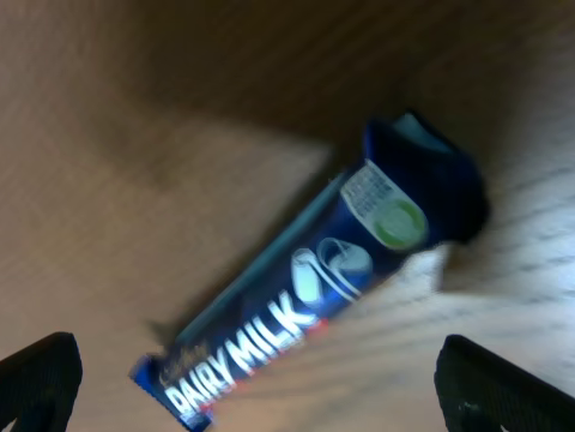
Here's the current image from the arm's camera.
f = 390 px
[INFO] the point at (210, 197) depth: 123 millimeters
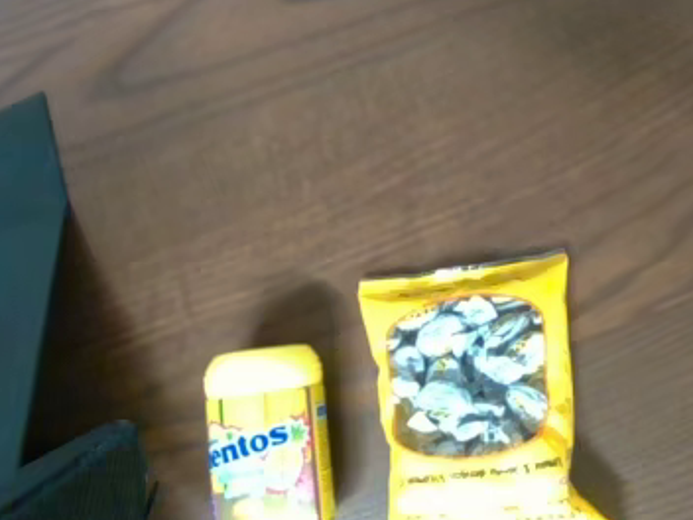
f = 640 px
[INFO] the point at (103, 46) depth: 434 millimeters
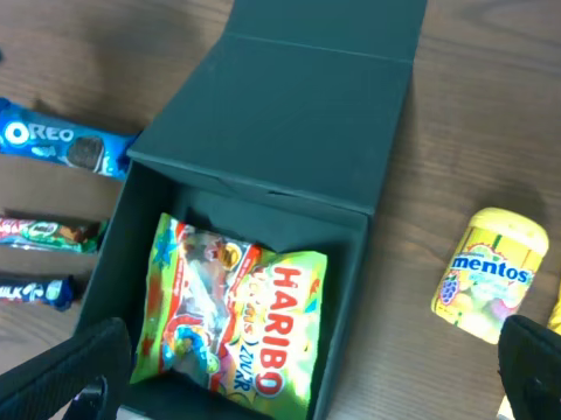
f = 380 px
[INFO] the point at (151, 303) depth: 335 millimeters
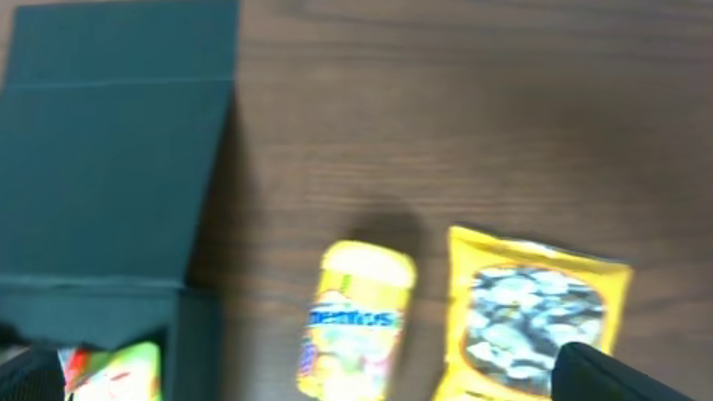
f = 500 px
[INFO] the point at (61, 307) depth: 342 millimeters
